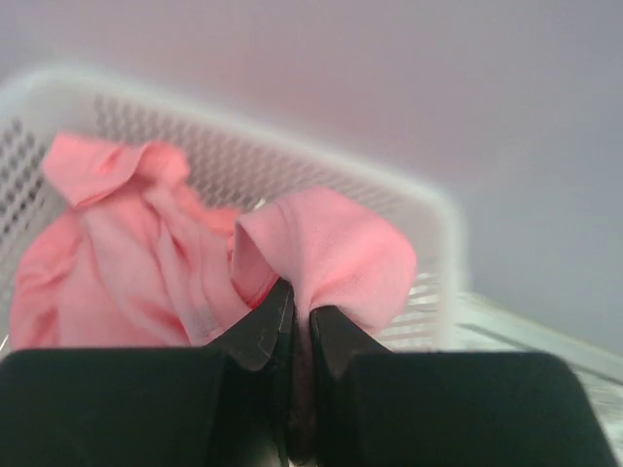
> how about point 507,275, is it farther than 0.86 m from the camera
no
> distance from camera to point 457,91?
The camera is 0.213 m from point 457,91.
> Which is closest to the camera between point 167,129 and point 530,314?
Point 167,129 is closest.
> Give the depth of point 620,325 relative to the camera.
Around 0.363 m.
